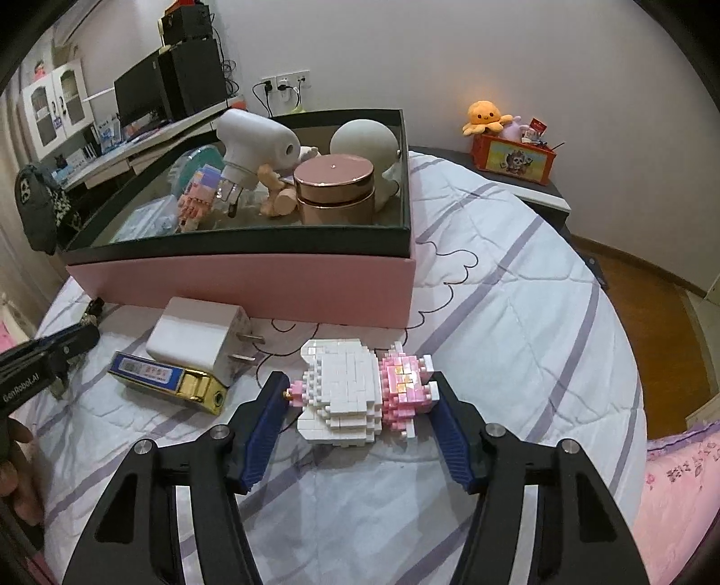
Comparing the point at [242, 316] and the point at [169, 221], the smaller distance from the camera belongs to the point at [242, 316].
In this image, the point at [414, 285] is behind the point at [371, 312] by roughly 2.3 cm.
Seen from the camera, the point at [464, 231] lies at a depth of 18.0 cm.
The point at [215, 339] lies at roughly 11.9 cm from the camera.
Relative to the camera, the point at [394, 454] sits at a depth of 9.9 cm.
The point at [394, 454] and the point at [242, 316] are 9.8 cm apart.
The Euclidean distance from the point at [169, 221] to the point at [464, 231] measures 23.3 cm.
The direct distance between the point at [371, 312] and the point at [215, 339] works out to 7.6 cm.
